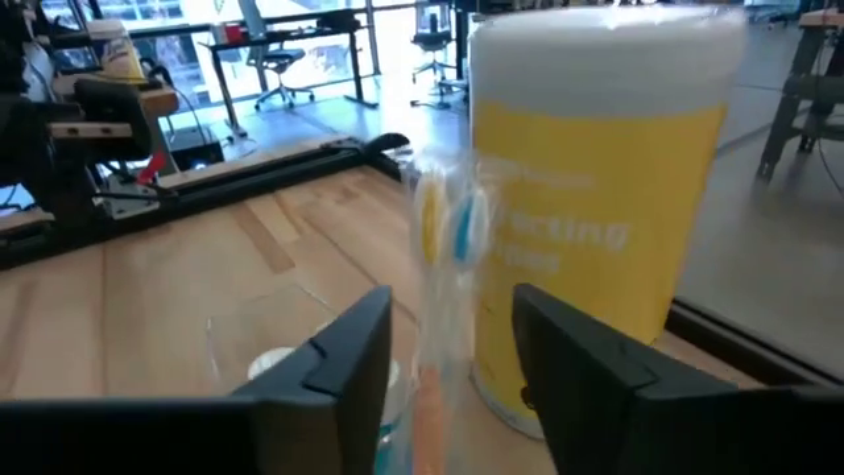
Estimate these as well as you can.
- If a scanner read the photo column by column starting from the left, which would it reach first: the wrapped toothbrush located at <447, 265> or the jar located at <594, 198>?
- the wrapped toothbrush
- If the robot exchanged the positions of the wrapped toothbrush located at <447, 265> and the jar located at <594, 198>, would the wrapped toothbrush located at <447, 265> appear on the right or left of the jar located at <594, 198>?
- right
